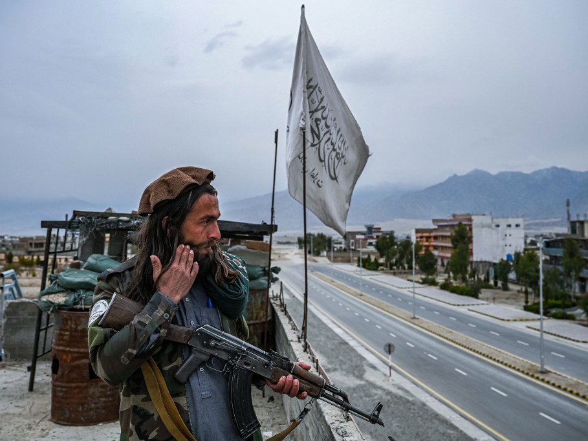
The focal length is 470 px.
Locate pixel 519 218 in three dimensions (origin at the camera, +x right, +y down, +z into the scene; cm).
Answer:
(3248, -24, 6783)

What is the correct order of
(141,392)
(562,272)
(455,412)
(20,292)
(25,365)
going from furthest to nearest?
1. (562,272)
2. (455,412)
3. (20,292)
4. (25,365)
5. (141,392)

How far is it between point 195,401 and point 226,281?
21.9 inches

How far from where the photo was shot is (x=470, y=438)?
13647 millimetres

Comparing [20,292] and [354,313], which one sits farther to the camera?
[354,313]

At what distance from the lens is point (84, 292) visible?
6.32m

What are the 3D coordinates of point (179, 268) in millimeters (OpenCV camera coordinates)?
(-502, 211, 2068)

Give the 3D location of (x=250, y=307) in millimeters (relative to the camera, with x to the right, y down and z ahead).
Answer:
(-840, 1662, 9003)

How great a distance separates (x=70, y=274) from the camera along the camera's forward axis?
255 inches

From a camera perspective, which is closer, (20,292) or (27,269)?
(20,292)

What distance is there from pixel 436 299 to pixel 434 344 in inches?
716

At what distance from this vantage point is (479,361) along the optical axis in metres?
22.5

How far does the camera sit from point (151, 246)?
7.33 ft

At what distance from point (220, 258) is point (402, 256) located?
68.0m

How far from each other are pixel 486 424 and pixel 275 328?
31.8ft

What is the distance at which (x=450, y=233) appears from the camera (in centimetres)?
7785

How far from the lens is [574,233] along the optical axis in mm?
60126

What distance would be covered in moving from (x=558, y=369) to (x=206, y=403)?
23068 mm

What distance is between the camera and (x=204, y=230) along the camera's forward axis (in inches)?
88.6

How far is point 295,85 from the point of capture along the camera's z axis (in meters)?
5.89

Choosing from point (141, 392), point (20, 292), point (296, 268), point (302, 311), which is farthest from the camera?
point (296, 268)

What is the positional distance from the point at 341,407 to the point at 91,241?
713 cm

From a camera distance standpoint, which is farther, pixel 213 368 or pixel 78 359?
pixel 78 359
